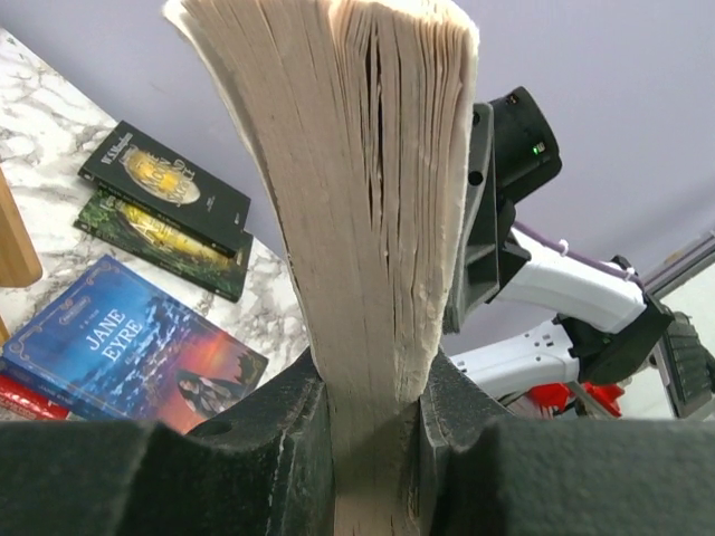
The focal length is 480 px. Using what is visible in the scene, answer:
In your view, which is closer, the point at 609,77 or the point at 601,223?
the point at 609,77

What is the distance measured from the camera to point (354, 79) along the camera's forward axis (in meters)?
0.071

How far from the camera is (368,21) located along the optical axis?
2.64 inches

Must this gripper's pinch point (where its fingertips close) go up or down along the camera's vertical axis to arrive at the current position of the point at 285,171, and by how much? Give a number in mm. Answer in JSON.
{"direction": "up", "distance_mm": 36}

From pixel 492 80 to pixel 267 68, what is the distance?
0.664 meters

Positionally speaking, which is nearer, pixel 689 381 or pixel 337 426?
pixel 337 426

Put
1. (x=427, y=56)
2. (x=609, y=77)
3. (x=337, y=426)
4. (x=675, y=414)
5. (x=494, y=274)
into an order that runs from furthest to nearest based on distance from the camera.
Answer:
(x=675, y=414)
(x=609, y=77)
(x=494, y=274)
(x=337, y=426)
(x=427, y=56)

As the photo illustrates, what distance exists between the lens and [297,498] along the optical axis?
67 mm

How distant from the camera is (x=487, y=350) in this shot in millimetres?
549

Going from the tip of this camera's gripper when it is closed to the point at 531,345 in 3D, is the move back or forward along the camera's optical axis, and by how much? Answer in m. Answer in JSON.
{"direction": "forward", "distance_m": 0.384}

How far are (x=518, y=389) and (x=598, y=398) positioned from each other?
3.561ft

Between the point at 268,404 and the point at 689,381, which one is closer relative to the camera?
the point at 268,404

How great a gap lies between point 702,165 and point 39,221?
0.863m

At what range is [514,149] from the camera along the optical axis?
321 millimetres

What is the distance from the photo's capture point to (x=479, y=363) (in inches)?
21.32

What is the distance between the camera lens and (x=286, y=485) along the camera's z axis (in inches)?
2.40

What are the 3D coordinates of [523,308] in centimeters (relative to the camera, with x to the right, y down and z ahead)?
(29.4, 7.2, 83.1)

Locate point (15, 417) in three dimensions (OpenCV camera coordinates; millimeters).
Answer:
(-287, 126, 431)

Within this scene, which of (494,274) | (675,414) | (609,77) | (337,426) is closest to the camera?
(337,426)

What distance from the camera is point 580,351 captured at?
1.667 feet

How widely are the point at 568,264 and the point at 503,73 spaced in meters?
0.344

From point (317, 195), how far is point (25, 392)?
0.465 metres

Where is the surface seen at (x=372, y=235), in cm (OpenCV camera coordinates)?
(0.3, -0.5, 7.9)

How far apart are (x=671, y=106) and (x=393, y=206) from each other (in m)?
0.727

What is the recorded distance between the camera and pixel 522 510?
3.1 cm

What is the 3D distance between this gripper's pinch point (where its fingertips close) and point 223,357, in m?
0.439

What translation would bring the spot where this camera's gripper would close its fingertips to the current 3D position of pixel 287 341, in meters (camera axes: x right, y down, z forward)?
(-0.107, 0.086, 0.565)
